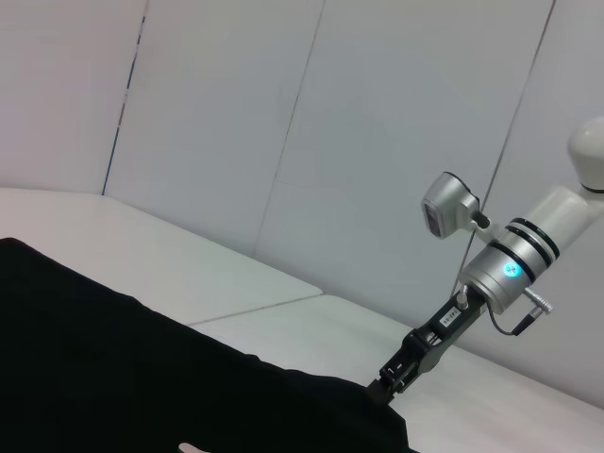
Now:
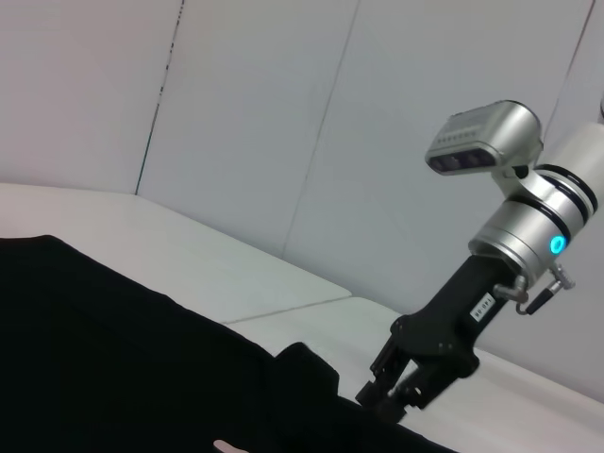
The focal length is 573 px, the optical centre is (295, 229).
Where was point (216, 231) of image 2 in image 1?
[186, 231]
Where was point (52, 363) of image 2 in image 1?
[14, 370]
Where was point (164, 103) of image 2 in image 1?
[131, 101]
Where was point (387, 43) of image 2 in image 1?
[355, 41]
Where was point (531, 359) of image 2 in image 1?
[500, 352]
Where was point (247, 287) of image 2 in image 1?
[218, 287]
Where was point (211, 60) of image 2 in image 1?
[178, 58]
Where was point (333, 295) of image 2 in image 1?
[304, 294]
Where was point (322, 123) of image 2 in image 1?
[291, 121]
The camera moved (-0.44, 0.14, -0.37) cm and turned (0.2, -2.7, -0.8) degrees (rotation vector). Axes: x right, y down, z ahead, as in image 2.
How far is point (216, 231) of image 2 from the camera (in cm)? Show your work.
In image 1: (186, 231)
Lens distortion: small
With the camera's turn undone = (186, 231) rotated by (-0.2, 2.7, 0.8) degrees = (214, 232)
Shift in x = 214 - 216 = -2 px, too small to triangulate
Estimated depth: about 107.5 cm
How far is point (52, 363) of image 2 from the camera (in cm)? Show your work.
In image 1: (14, 370)
Lens distortion: small
With the camera's turn undone = (14, 370) rotated by (-0.2, 2.7, 0.8) degrees = (45, 365)
Shift in x = 45 - 52 = -7 px, too small to triangulate
Estimated depth: about 46.3 cm
